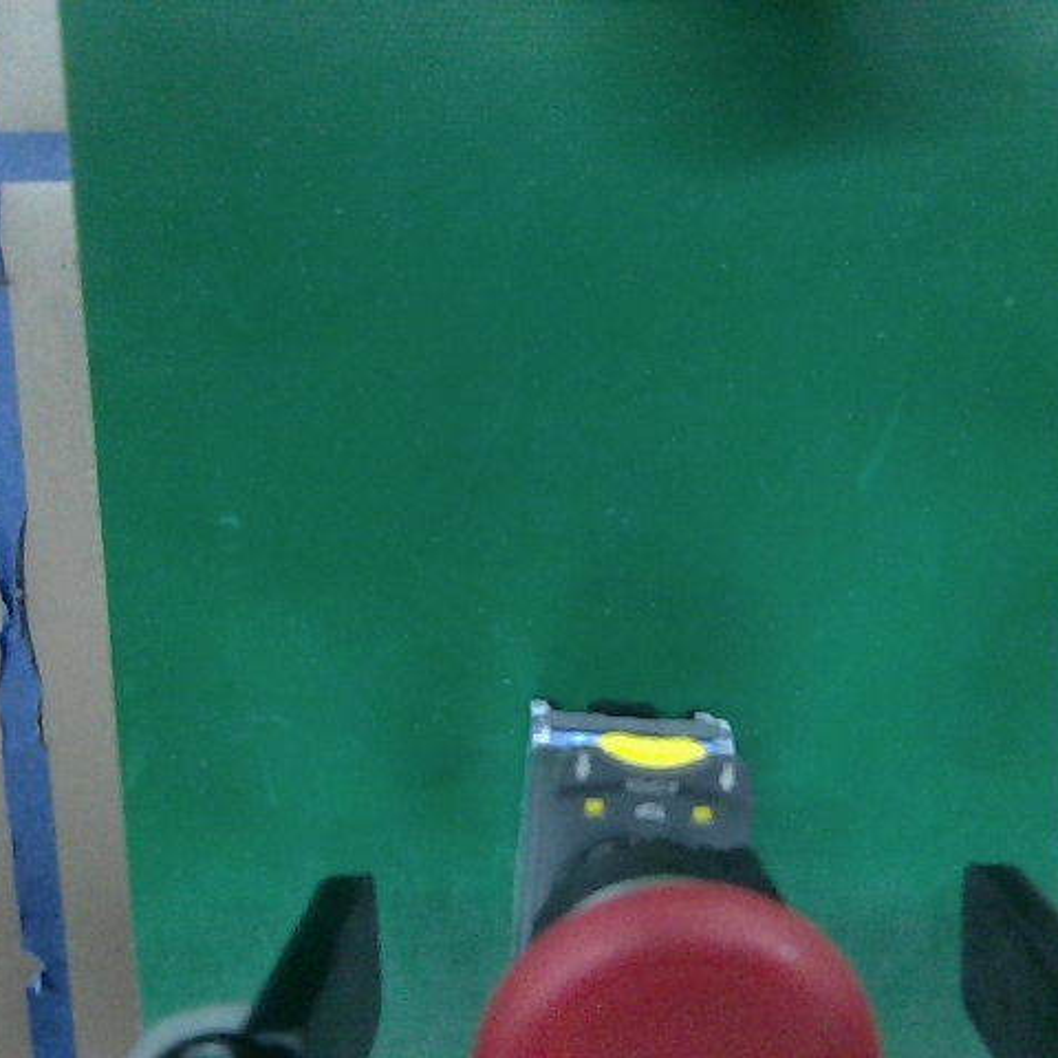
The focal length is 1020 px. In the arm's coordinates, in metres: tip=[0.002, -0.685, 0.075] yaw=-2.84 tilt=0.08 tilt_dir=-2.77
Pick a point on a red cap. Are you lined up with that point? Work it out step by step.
Red cap: at (668, 986)
Spot straight below the gripper: (666, 905)
Error right in the picture: about -0.006 m
Error up in the picture: about 0.009 m, ignoring height (the point only appears below the landing spot because of the viewpoint)
Picture right, in the arm's axes = (cos(yaw), sin(yaw)) = (cos(-2.84), sin(-2.84)) = (-0.955, -0.297)
Picture up, in the arm's axes = (-sin(yaw), cos(yaw)) = (0.297, -0.955)
Move = error right * picture right + error up * picture up = -0.006 * (-0.955, -0.297) + 0.009 * (0.297, -0.955) = (0.008, -0.007) m
Target = tip + move = (0.002, -0.685) + (0.008, -0.007) = (0.010, -0.692) m
Distance to move = sqrt(0.008^2 + (-0.007)^2) = 0.011 m
Lined up (within 0.02 m)? 0.011 < 0.02, so yes
